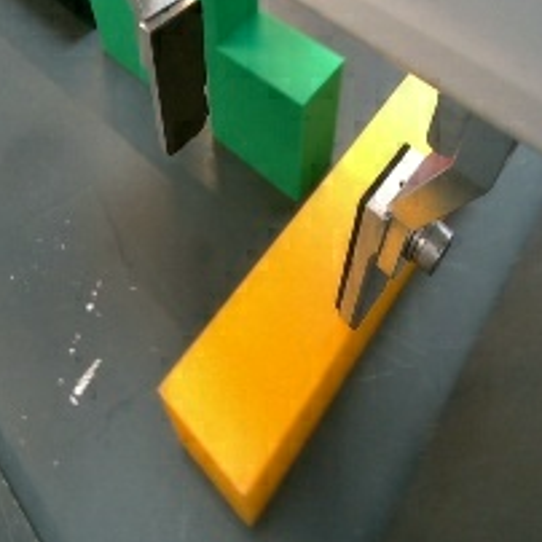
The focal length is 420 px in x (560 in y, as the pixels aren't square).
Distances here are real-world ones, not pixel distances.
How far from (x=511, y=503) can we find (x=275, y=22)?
0.172m

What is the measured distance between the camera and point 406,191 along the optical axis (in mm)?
107

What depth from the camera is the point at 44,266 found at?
0.640 ft

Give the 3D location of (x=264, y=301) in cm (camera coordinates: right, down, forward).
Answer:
(-0.2, 0.8, 14.4)

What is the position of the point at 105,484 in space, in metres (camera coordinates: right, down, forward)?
(-0.062, 0.060, 0.151)

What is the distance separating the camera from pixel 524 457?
0.124 m

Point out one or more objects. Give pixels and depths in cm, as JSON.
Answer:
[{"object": "green stepped block", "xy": [266, 79], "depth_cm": 18.3}]

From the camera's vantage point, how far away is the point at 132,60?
0.828ft

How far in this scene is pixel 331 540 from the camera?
0.471ft

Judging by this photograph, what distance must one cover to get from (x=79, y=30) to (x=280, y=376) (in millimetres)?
251

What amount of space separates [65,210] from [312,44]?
137 millimetres

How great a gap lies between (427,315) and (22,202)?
205 mm

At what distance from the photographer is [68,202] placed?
0.698 ft

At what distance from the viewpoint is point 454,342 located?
0.178 meters

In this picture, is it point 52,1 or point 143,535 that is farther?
point 52,1

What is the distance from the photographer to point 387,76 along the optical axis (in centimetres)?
25.5

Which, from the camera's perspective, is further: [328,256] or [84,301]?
[84,301]
